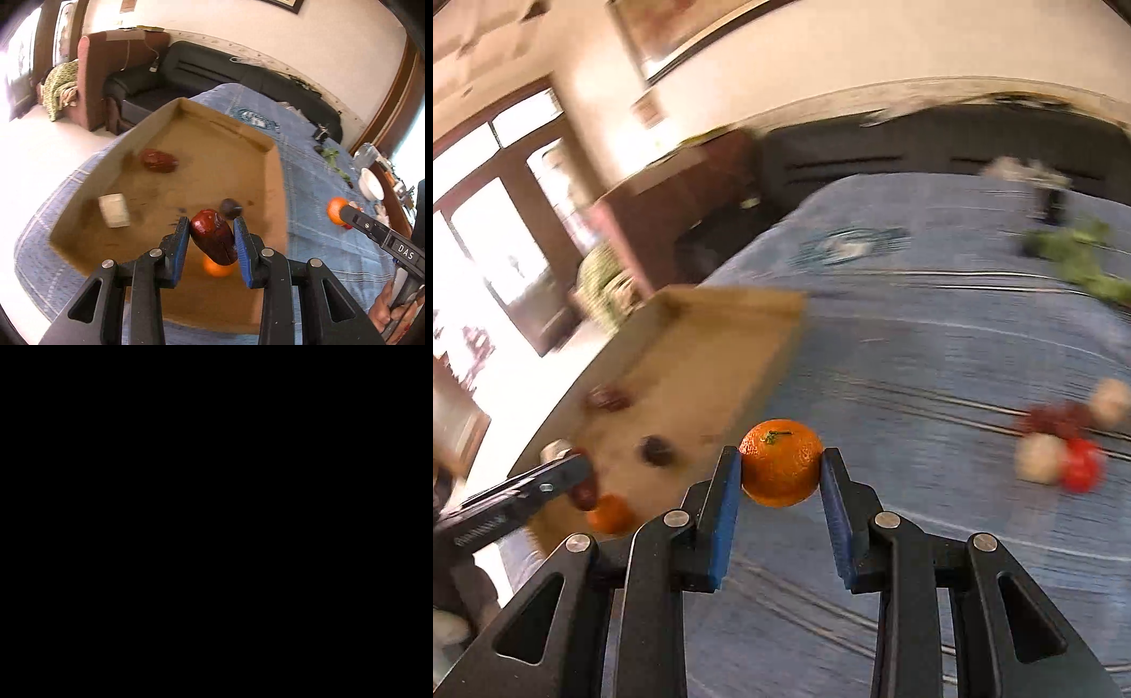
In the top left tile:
Planning a pinch grasp: is the dark red date seen at <213, 240> narrower than the 1.7 cm finger gap? (yes/no)
=> No
Estimate the true distance between the brown armchair seen at <112, 69> and the orange seen at <218, 268>. Report lengths in cm.
=> 148.9 cm
Which is at a greater distance from the camera, the cardboard box seen at <276, 191> or the brown armchair seen at <112, 69>?
=> The brown armchair
